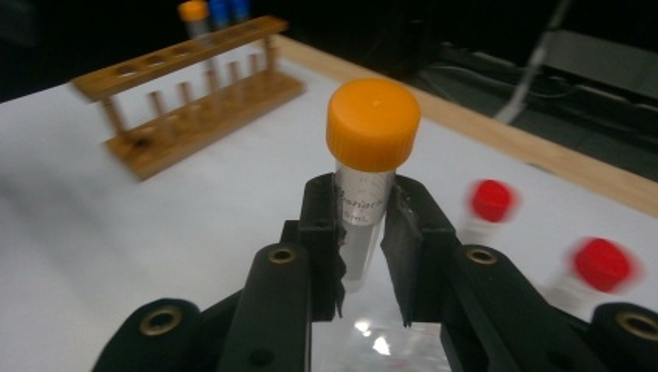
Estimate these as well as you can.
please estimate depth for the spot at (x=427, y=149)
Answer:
15.2 in
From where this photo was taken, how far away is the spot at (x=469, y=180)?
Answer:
13.8 in
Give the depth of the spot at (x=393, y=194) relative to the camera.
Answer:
3.6 in
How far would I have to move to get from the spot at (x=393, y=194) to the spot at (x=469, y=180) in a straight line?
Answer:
11.4 in
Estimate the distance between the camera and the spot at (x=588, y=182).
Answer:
15.2 in
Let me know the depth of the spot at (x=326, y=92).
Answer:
18.4 in
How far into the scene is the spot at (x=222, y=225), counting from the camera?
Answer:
11.7 in
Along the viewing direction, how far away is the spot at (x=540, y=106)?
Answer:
65.5 in
